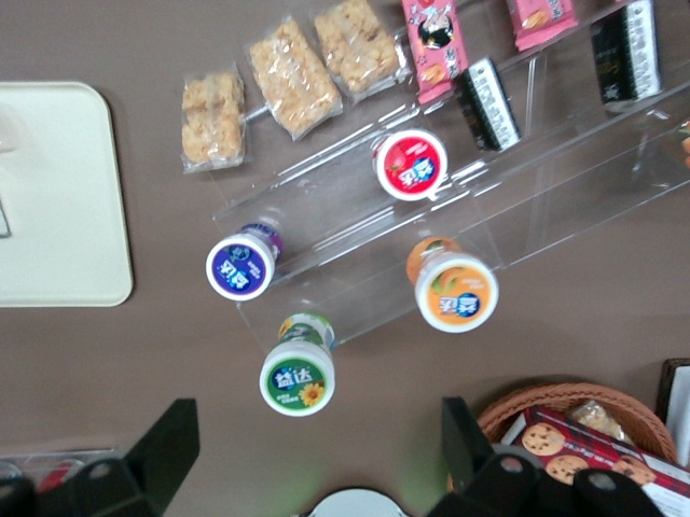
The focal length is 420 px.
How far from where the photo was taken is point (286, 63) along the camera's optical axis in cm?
43.3

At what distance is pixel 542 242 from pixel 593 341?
159 millimetres

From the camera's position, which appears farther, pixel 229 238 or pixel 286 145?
pixel 286 145

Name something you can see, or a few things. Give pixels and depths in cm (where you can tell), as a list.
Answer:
- clear stepped rack (431, 225)
- green gum (297, 377): 30.1 cm

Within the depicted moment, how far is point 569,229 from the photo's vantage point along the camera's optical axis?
0.508m

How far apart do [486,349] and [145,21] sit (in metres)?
0.567

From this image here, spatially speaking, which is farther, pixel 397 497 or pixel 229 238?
pixel 397 497

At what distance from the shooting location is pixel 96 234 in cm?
51.0

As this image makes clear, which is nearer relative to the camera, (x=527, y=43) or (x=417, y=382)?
(x=527, y=43)

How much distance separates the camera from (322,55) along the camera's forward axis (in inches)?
17.66

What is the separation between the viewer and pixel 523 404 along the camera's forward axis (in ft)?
1.651

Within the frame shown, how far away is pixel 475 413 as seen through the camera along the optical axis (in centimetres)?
57.1

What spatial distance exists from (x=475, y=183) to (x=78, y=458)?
659mm

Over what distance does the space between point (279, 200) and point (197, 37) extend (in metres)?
0.201

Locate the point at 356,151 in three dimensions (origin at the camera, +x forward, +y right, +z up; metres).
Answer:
(0.485, 0.008, 0.126)

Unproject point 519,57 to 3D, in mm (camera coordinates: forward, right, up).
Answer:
(456, 187, 223)

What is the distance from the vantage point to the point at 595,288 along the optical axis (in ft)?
1.723

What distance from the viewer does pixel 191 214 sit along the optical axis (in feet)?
1.661
